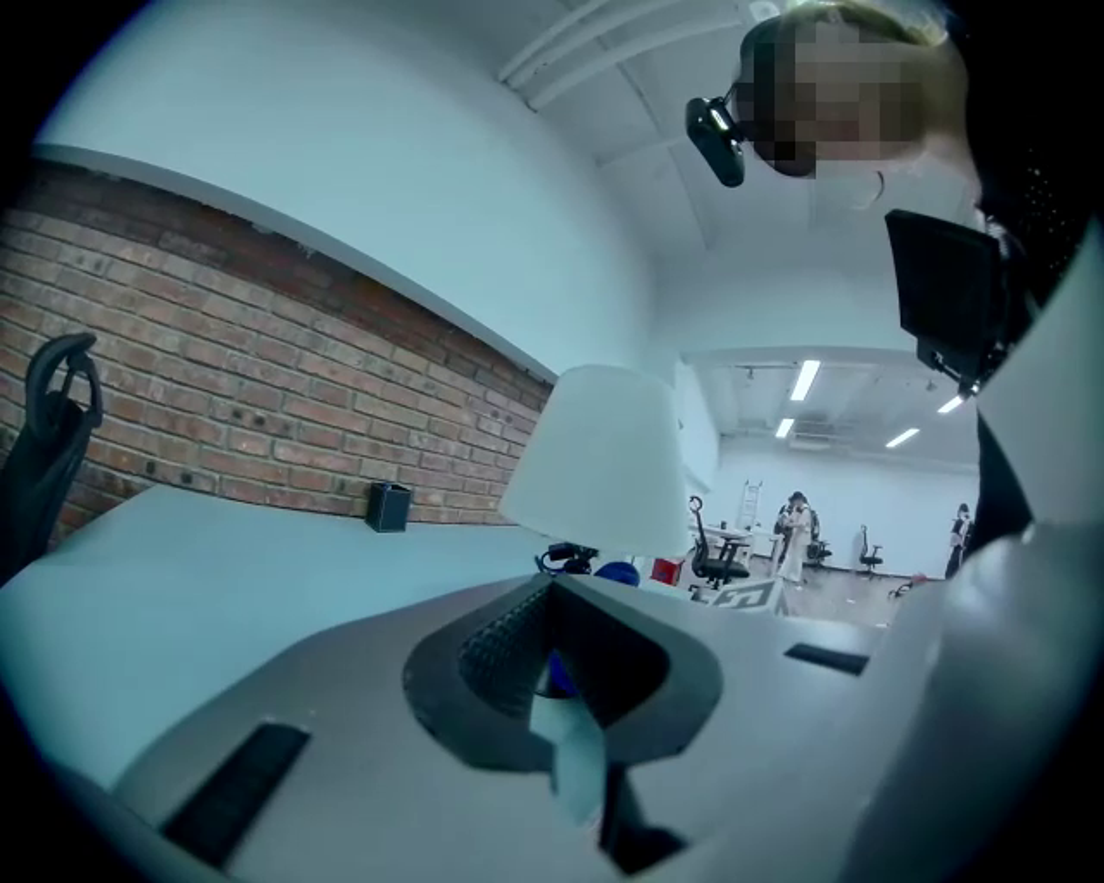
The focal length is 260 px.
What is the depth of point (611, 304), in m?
1.45
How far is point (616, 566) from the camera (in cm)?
26.8
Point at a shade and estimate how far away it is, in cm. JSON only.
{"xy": [594, 456], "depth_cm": 22.0}
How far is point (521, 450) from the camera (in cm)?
115.0
